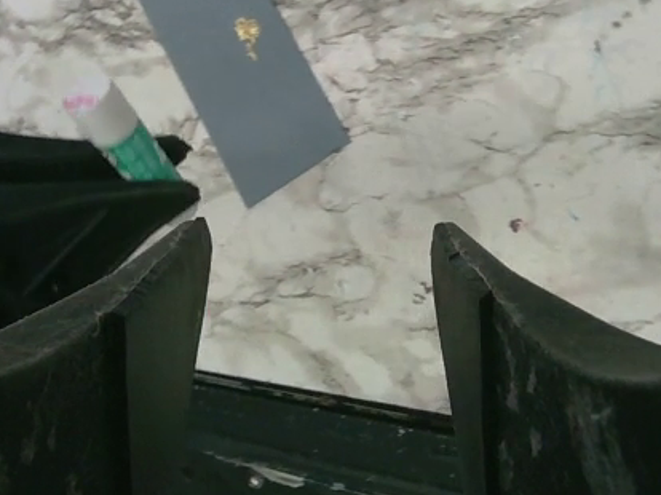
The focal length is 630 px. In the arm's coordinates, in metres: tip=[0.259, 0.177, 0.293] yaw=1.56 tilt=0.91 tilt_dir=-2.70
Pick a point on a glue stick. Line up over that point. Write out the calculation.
Glue stick: at (106, 120)
Spot straight below the gripper: (552, 154)
Offset right in the picture ≈ -0.117 m
Offset up in the picture ≈ 0.028 m
Picture right, in the arm's axes = (cos(yaw), sin(yaw)) = (cos(1.56), sin(1.56)) = (0.011, 1.000)
Picture up, in the arm's axes = (-sin(yaw), cos(yaw)) = (-1.000, 0.011)
Move = offset right × picture right + offset up × picture up = -0.117 × (0.011, 1.000) + 0.028 × (-1.000, 0.011) = (-0.029, -0.117) m
New position = tip + move = (0.259, 0.177) + (-0.029, -0.117) = (0.230, 0.060) m
Distance to move = √((-0.029)² + (-0.117)²) = 0.121 m
Already lined up (within 0.02 m)? 0.121 ≥ 0.02, so no
